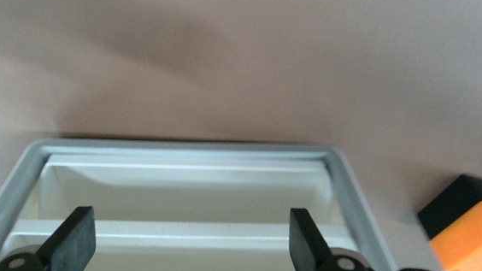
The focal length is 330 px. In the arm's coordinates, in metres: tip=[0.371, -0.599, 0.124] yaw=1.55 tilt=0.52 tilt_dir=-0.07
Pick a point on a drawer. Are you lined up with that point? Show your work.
Drawer: pixel (185, 148)
Spot straight below the gripper: (203, 84)
Offset right in the image ≈ -0.018 m
Offset up in the image ≈ -0.060 m
Image right, in the arm's axes = (cos(yaw), sin(yaw)) = (cos(1.55), sin(1.55)) = (0.021, 1.000)
Image up, in the arm's axes = (-sin(yaw), cos(yaw)) = (-1.000, 0.021)
Move = offset right · image right + offset up · image up = -0.018 · (0.021, 1.000) + (-0.060) · (-1.000, 0.021) = (0.060, -0.019) m
Target = tip + move = (0.371, -0.599) + (0.060, -0.019) = (0.431, -0.618) m
Length of the move = √(0.060² + (-0.019)²) = 0.063 m
Lined up (within 0.02 m)? 0.063 ≥ 0.02, so no
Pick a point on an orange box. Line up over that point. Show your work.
Orange box: pixel (460, 241)
Spot straight below the gripper: (203, 84)
Offset right in the image ≈ 0.243 m
Offset up in the image ≈ -0.150 m
Image right, in the arm's axes = (cos(yaw), sin(yaw)) = (cos(1.55), sin(1.55)) = (0.021, 1.000)
Image up, in the arm's axes = (-sin(yaw), cos(yaw)) = (-1.000, 0.021)
Move = offset right · image right + offset up · image up = 0.243 · (0.021, 1.000) + (-0.150) · (-1.000, 0.021) = (0.155, 0.240) m
Target = tip + move = (0.371, -0.599) + (0.155, 0.240) = (0.526, -0.359) m
Length of the move = √(0.155² + 0.240²) = 0.286 m
Already lined up (within 0.02 m)? 0.286 ≥ 0.02, so no
